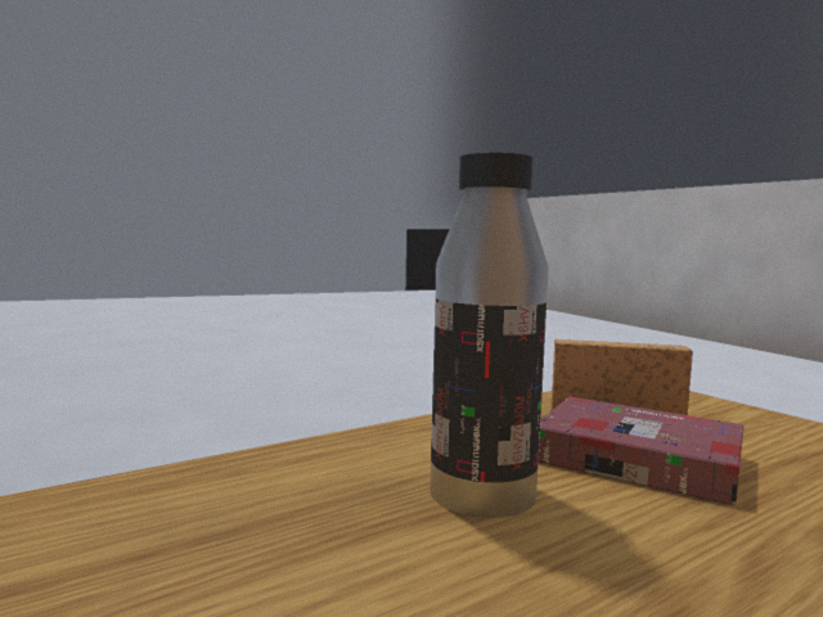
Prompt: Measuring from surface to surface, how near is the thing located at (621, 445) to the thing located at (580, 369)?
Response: 8 millimeters

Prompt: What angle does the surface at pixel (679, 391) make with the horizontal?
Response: 90 degrees

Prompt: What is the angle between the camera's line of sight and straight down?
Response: 83 degrees

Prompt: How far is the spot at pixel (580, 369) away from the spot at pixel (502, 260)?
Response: 161 millimeters

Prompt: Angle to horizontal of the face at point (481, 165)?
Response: 90 degrees

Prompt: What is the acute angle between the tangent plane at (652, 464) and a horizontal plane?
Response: 90 degrees

